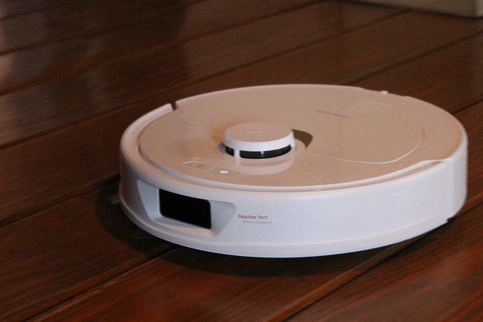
**Report the depth value at the black sensor panel near x=185, y=208. (in cm)**
About 98.0 cm.

**what depth is the robot vacuum near x=292, y=171 at
(in cm)**
Depth: 97.2 cm.

**How far is the circular top panel near x=318, y=136 away from the black sensor panel near x=185, y=208? (in cm)**
It comes to 16.5 cm.

**How far is the robot vacuum near x=292, y=171 away from the spot at pixel x=344, y=292? (in cm)**
About 12.8 cm apart.

**What's the depth to the circular top panel near x=318, y=136? (in cm)**
The depth is 104.1 cm.

**Estimate the distance between the camera and the spot at pixel x=258, y=103. (in cm)**
It's 114.4 cm away.

**Give the depth of the spot at pixel x=344, y=292 relative to the camera. (in cm)**
Depth: 94.6 cm.

**How far would I have to move to get from the spot at pixel x=300, y=225 to the spot at pixel x=258, y=103 in a straight line? (in cm)**
I get 25.0 cm.

